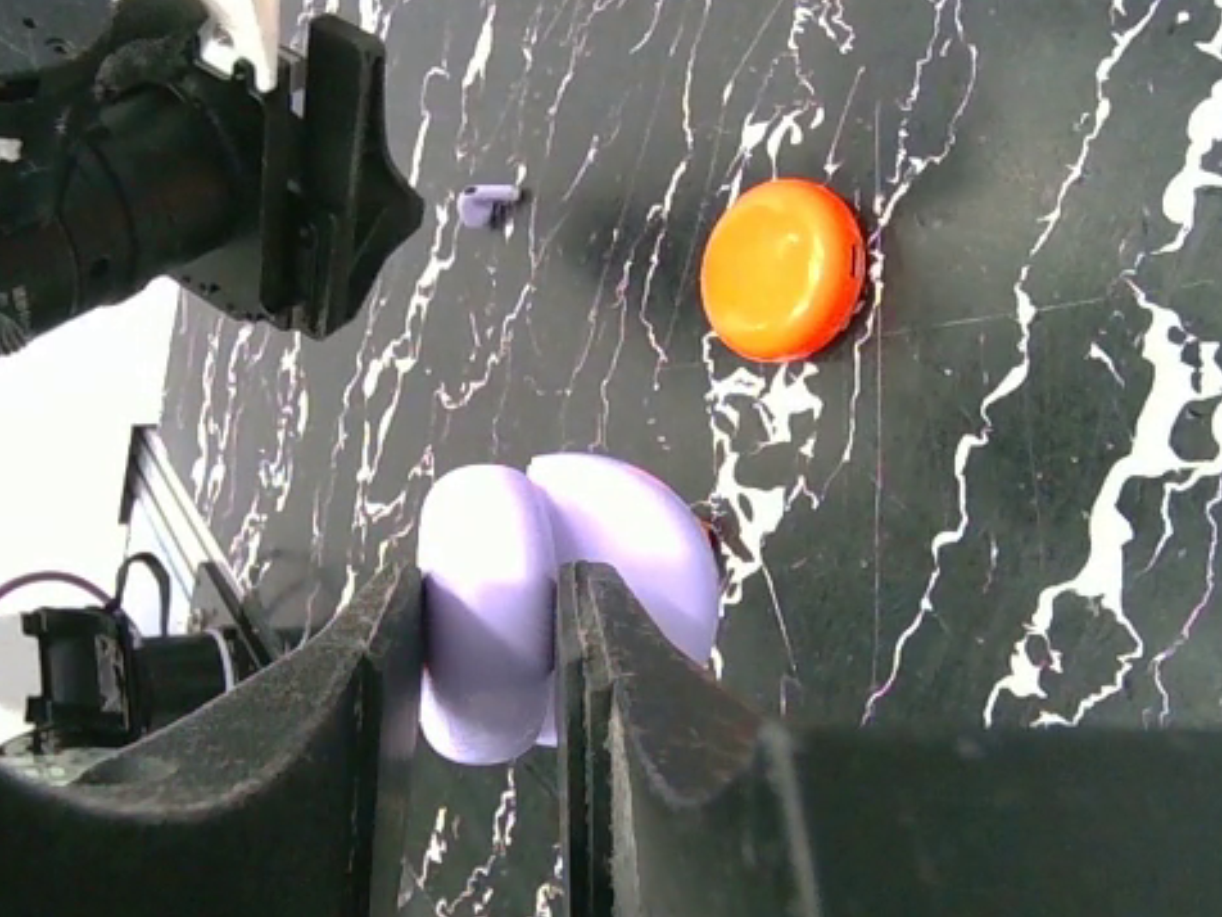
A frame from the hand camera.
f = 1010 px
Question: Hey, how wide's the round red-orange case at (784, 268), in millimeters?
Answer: 47 mm

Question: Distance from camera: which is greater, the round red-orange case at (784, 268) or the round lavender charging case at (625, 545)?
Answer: the round red-orange case

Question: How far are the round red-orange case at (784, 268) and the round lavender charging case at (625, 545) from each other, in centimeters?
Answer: 13.7 cm

